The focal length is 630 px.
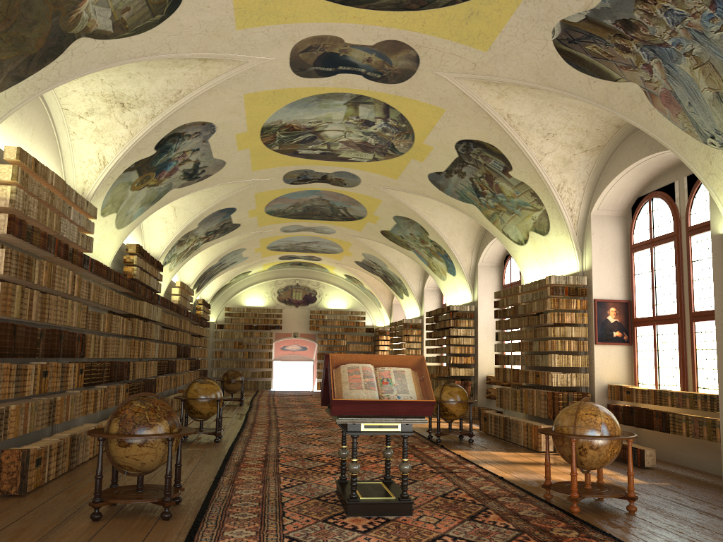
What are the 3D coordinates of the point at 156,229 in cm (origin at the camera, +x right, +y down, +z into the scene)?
(-659, -175, 2012)

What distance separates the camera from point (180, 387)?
29.0 meters

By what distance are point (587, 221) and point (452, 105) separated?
4.12 m

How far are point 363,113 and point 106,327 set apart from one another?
24.4 ft

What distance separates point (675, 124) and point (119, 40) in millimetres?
8495

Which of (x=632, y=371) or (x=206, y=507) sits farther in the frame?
(x=632, y=371)

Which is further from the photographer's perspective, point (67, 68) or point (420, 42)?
point (420, 42)

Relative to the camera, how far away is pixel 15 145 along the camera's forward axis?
10.2 meters

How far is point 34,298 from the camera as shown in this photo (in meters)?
9.55

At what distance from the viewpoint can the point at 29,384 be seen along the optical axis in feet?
31.0

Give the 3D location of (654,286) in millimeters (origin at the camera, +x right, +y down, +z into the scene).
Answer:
(6071, 55, 12987)

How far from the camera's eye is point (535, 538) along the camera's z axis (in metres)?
6.73

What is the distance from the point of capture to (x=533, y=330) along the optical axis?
47.8 feet

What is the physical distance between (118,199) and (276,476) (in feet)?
25.2

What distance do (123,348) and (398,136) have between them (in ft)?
27.9

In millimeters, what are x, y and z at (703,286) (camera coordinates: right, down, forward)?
(6331, 62, 11586)

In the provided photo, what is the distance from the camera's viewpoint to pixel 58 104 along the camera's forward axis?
11.6 metres

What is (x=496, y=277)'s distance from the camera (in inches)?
860

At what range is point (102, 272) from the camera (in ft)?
43.6

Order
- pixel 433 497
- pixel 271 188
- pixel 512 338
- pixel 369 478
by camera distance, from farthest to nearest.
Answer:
1. pixel 271 188
2. pixel 512 338
3. pixel 369 478
4. pixel 433 497

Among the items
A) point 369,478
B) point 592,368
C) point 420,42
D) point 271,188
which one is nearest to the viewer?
point 369,478

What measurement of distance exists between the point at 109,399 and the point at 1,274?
6241mm

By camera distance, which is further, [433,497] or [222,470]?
[222,470]
